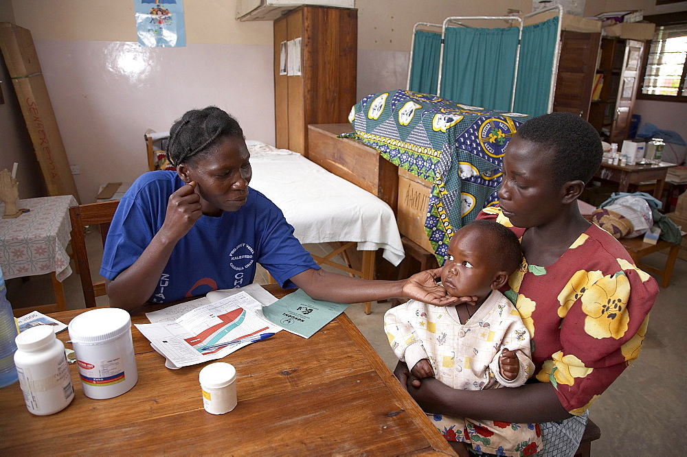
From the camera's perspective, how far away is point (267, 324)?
1.23 meters

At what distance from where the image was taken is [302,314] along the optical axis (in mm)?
1318

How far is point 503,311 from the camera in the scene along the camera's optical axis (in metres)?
1.20

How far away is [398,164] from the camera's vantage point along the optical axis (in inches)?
109

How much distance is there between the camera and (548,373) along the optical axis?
3.88 ft

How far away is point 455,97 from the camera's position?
4.64 metres

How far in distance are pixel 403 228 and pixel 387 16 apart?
3.64m

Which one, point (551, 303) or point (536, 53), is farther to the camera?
point (536, 53)

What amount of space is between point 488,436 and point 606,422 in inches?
52.6

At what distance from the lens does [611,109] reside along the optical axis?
6.29m

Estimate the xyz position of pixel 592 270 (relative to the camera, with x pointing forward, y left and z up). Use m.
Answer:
(1.07, -0.60, -0.10)

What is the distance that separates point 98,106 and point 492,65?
4.15 meters

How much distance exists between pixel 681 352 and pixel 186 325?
300 centimetres

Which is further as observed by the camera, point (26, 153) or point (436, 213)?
point (26, 153)

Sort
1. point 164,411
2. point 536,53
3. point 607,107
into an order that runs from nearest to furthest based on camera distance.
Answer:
point 164,411, point 536,53, point 607,107

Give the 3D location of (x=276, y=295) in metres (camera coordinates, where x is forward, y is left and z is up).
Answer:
(1.45, 0.22, -0.22)

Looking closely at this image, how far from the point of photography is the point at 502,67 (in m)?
4.22

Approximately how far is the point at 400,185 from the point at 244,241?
67.2 inches

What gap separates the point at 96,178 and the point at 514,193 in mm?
5093

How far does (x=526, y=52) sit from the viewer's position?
3926 mm

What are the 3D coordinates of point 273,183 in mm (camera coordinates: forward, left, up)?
(3154, 500, 319)

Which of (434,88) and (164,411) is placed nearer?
(164,411)

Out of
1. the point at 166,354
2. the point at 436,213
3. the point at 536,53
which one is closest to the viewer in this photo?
the point at 166,354
